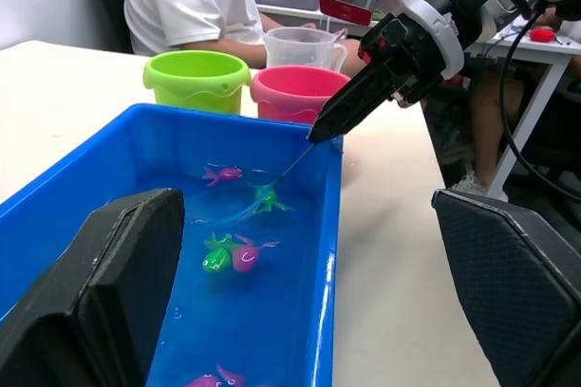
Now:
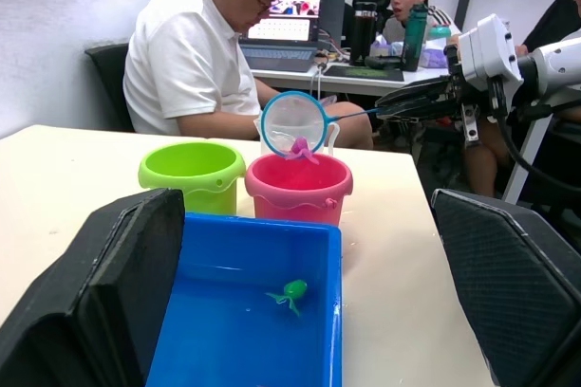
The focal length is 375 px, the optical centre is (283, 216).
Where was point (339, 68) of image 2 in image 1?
hidden
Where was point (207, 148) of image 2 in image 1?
[212, 56]
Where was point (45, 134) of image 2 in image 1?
[43, 50]
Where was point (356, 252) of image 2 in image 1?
[355, 171]
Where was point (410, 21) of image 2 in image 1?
out of view
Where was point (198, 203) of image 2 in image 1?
[203, 107]
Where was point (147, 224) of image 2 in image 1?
on the gripper
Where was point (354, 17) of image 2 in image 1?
out of view
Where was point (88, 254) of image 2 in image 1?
on the gripper
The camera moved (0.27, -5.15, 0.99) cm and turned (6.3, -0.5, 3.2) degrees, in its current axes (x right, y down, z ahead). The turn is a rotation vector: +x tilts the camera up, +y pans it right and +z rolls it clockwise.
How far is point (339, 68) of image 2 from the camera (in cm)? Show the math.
Match in image 1: hidden, so can't triangulate
Estimated depth ≈ 131.8 cm
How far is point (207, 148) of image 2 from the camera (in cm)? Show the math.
Match in image 1: (212, 56)
Lens distortion: small
Corrected for the turn = (212, 56) rotated by (-6.3, 0.5, -3.2) degrees = (211, 107)
Disparity in y = 107 − 148 = -41 px
Pixels from centre = 107 − 216 = -109 px
Depth = (focal length × move down − pixels from centre × move ahead) ÷ disparity = (375 × (-5.15) − (-109) × 0.99) ÷ (-41) = (-1931.25 − (-107.91)) ÷ (-41) = -1823.34 ÷ (-41) = 44.5 cm
